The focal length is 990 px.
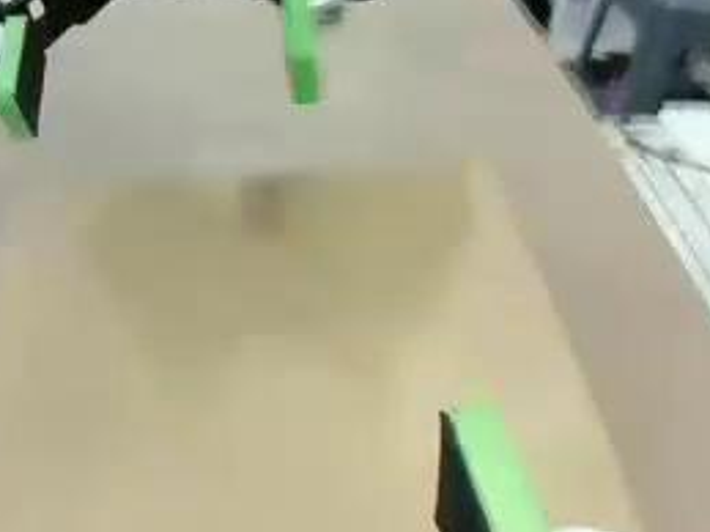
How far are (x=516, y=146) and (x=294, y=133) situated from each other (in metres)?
0.13

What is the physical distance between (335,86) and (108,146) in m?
0.15

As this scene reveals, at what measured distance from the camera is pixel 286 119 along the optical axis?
0.57m

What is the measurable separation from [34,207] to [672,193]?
1.968 feet

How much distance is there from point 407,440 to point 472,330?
2.17 inches

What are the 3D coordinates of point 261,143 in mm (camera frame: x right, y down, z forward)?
(-51, -68, 550)

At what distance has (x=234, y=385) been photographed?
0.991 feet

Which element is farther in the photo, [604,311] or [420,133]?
[420,133]

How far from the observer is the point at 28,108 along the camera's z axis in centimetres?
30.6

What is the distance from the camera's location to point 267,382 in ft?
1.00

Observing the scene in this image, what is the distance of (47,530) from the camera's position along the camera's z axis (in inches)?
9.91

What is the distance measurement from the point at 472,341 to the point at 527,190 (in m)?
0.24

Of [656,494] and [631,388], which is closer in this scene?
[656,494]

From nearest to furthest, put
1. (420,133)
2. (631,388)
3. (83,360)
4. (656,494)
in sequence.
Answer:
(83,360)
(656,494)
(631,388)
(420,133)

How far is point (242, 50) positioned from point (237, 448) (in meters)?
0.40

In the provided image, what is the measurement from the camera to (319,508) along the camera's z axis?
0.27 metres

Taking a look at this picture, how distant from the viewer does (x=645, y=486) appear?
0.40 meters

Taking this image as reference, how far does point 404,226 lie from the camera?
372mm

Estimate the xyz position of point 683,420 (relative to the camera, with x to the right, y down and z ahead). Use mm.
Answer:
(151, 71, 433)

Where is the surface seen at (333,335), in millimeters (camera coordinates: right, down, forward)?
(-7, 23, 323)

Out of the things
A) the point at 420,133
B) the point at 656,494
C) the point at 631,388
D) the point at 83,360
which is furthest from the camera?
the point at 420,133

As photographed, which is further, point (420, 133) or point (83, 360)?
point (420, 133)

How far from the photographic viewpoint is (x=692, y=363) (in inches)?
18.21
